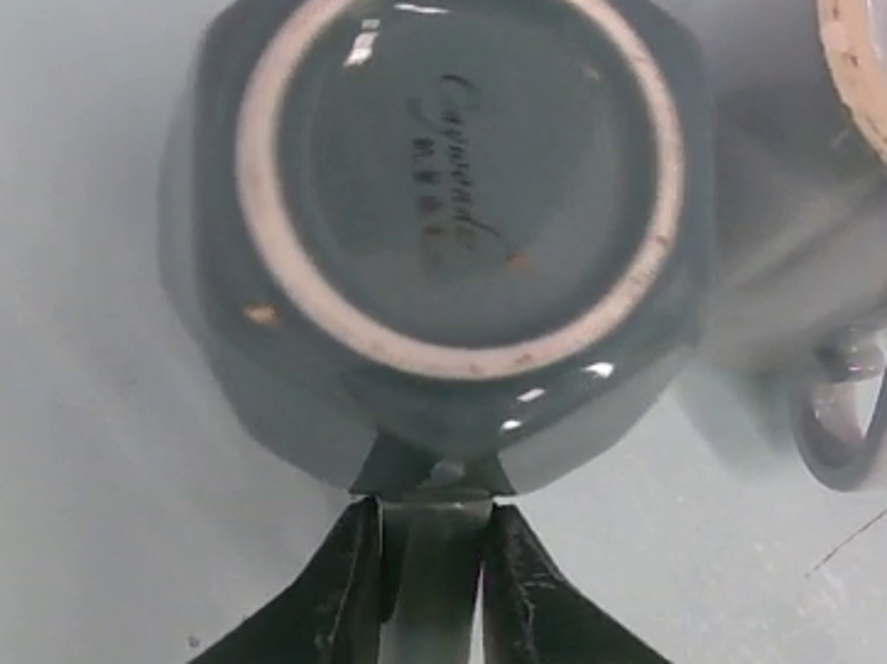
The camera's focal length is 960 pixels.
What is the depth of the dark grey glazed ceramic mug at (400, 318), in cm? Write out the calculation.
Physical size ≈ 6.0 cm
Opposite edges: (232, 408), (711, 154)
Size in pixels = √((711 − 232)² + (408 − 154)²) = 542 px
Distance = focal length × physical size ÷ size in pixels = 960 × 6.0 ÷ 542 = 10.6 cm
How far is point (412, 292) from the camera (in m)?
0.10
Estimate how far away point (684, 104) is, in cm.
10.0
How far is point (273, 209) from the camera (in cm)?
9.5
